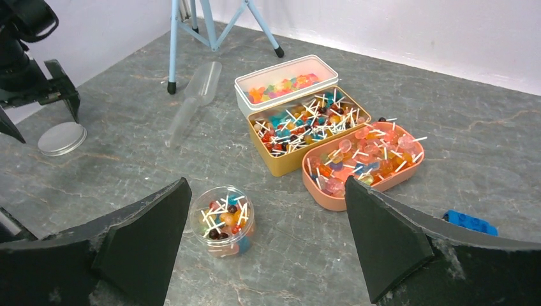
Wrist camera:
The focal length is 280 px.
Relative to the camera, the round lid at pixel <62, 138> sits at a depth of 54 cm.
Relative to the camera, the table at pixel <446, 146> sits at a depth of 48 cm.
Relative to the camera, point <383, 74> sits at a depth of 63 cm.
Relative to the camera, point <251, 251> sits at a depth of 38 cm.
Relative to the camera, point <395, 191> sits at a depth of 43 cm.
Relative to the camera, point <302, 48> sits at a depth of 73 cm.
